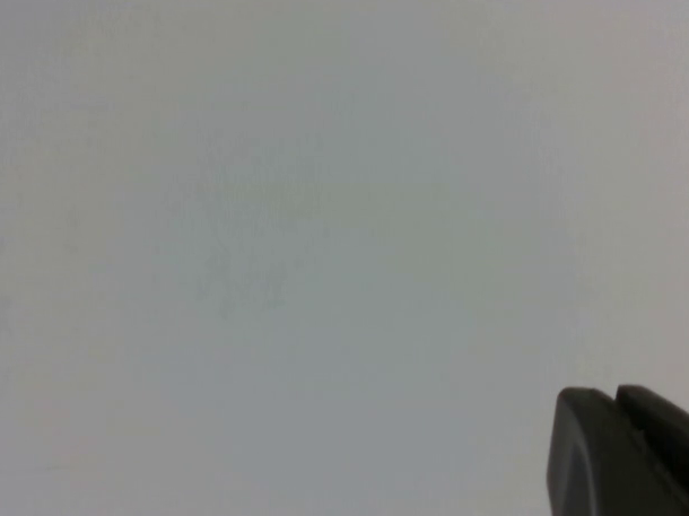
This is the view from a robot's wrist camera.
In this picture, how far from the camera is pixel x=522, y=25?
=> 45.5 cm
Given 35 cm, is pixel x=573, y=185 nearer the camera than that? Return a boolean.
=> false
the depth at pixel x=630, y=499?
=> 7.9 cm
